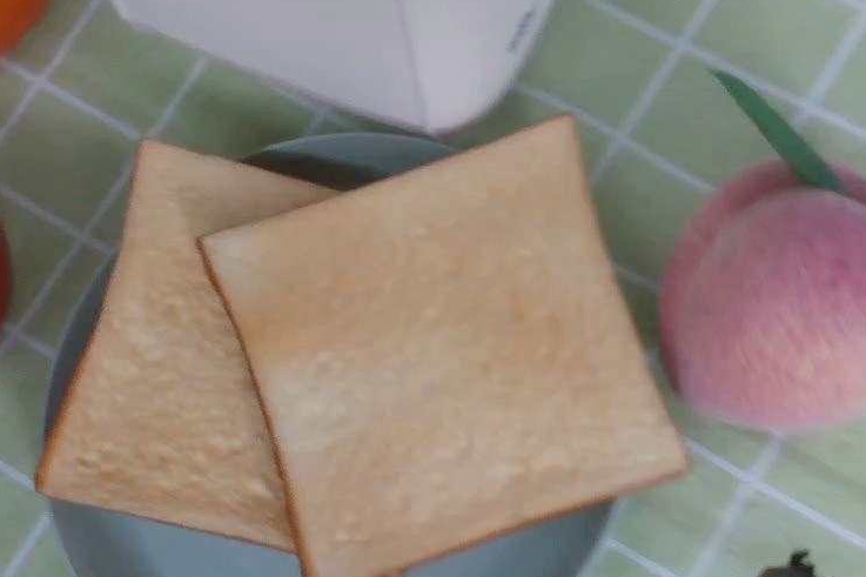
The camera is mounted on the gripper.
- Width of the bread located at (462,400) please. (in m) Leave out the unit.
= 0.11
